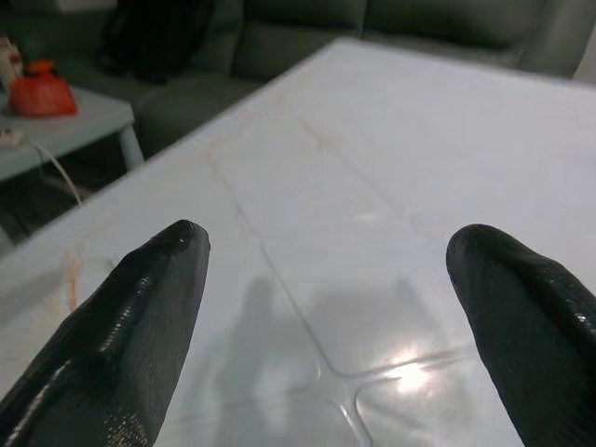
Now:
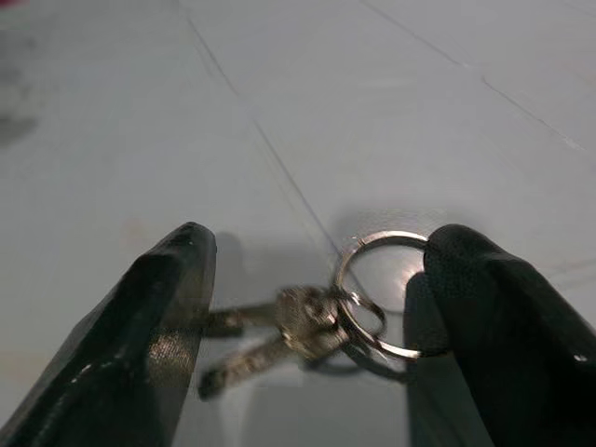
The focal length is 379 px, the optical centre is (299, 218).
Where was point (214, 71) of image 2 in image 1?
[314, 350]
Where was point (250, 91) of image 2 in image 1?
[357, 387]
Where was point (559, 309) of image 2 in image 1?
on the gripper
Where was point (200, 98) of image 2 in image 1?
[311, 396]
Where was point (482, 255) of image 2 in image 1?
on the gripper
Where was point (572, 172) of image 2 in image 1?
out of view
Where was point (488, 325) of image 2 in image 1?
on the gripper
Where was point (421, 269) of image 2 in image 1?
out of view
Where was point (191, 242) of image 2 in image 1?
on the gripper
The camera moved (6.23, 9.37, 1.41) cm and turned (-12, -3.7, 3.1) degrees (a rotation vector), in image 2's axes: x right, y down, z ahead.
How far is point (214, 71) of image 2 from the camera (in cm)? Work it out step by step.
Same point in image 1: (314, 350)
Lens distortion: small
With the camera's turn undone = (314, 350) rotated by (12, 3.7, -3.1) degrees = (342, 265)
Parallax in y = 265 - 71 = 194 px
Pixels from centre = 265 - 218 = 47 px
Depth = (focal length * move down - pixels from centre * move ahead) / parallax = (379 * 9.37 - 47 * 1.41) / 194 = (3551.23 - 66.27) / 194 = 3484.96 / 194 = 18.0 cm
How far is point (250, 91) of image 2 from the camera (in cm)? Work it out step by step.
Same point in image 1: (357, 387)
Lens distortion: small
With the camera's turn undone = (357, 387) rotated by (12, 3.7, -3.1) degrees = (384, 296)
Parallax in y = 296 - 91 = 205 px
Pixels from centre = 296 - 218 = 78 px
Depth = (focal length * move down - pixels from centre * move ahead) / parallax = (379 * 9.37 - 78 * 1.41) / 205 = (3551.23 - 109.98) / 205 = 3441.25 / 205 = 16.8 cm
